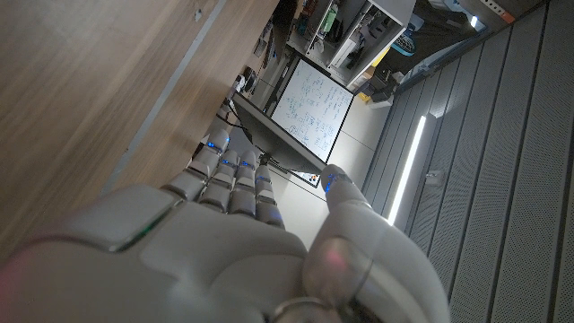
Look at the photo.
Which of these two is further from the camera: the spot at (519,48), the spot at (467,270)?
A) the spot at (467,270) B) the spot at (519,48)
B)
Which of these two is further from the camera: the spot at (460,76), the spot at (492,91)?
A) the spot at (492,91) B) the spot at (460,76)
B)
Which of these two is further from the camera: the spot at (228,83), the spot at (472,121)?
A) the spot at (228,83) B) the spot at (472,121)
B)
So is the spot at (422,14) further from the camera than 10 ft, would you say?
A) Yes B) No
B)
What distance is there between the spot at (472,121) and the spot at (519,48)?
A) 1.8 ft B) 0.9 ft C) 3.3 ft
A)
